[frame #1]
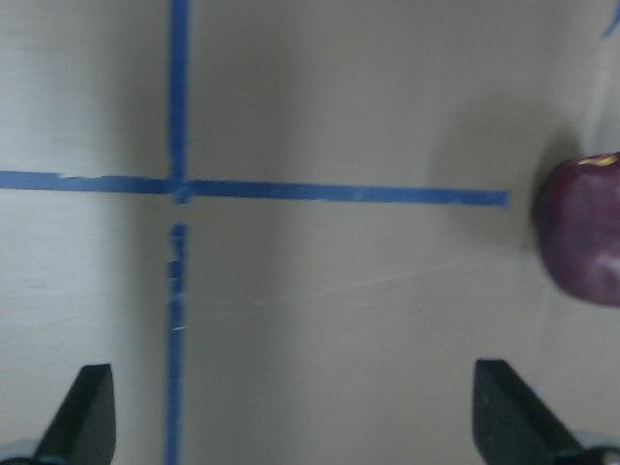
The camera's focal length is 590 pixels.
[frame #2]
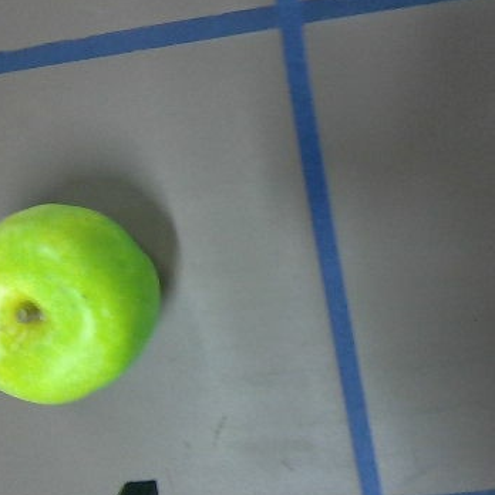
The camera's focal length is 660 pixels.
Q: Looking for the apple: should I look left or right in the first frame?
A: Right.
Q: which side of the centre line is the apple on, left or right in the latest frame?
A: Left.
